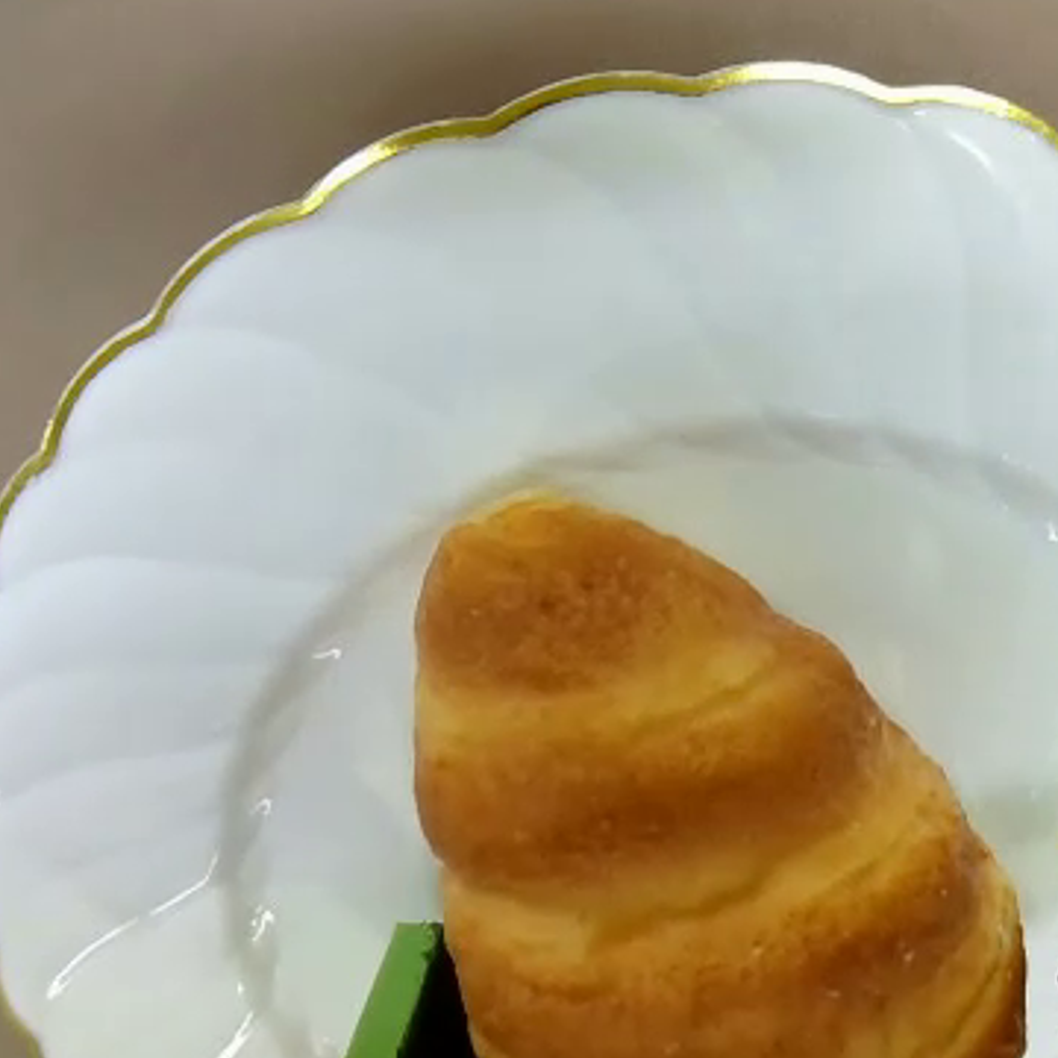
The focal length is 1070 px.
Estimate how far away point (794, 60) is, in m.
0.11
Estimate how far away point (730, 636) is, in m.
0.10
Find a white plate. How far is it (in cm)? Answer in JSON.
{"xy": [909, 351], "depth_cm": 11.0}
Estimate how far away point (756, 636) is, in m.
0.11
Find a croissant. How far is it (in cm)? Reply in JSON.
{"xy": [733, 915], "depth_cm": 10.2}
